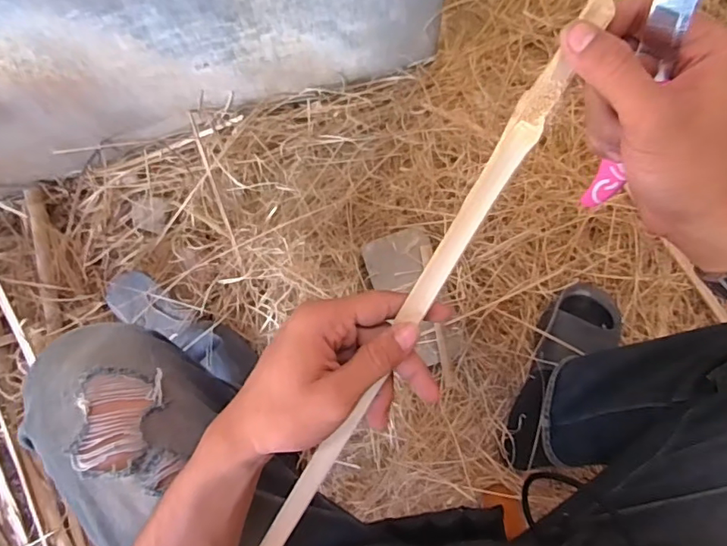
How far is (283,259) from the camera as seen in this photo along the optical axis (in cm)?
77.8

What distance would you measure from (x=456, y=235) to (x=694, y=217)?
0.407 feet

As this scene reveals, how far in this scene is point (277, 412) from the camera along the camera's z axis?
29.8 centimetres

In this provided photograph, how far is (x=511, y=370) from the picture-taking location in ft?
2.589

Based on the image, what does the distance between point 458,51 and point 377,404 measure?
2.392ft

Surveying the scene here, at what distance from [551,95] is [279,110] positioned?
26.36 inches

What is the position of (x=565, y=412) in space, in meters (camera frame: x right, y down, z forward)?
(0.259, 0.179, 0.637)

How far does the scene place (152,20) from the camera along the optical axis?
0.627 meters

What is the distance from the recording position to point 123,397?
354 millimetres

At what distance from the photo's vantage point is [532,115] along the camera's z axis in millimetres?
279

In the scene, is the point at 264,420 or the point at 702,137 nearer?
the point at 702,137

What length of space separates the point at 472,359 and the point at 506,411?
0.312 feet

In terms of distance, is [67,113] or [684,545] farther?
[67,113]

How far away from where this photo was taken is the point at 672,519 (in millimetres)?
386

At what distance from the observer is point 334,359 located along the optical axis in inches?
12.22

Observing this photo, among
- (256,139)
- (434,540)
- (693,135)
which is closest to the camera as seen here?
(693,135)

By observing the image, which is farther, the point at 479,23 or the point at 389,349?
the point at 479,23

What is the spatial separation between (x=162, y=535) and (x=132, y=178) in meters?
0.700

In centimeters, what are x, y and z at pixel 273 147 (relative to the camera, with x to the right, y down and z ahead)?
(-14.4, -20.2, 87.6)

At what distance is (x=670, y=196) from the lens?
10.14 inches

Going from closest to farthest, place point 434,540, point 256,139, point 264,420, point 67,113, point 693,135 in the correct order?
point 693,135 < point 264,420 < point 434,540 < point 67,113 < point 256,139

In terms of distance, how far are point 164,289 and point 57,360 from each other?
475 mm

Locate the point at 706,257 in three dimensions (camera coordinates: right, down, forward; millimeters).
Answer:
(191, -8, 278)
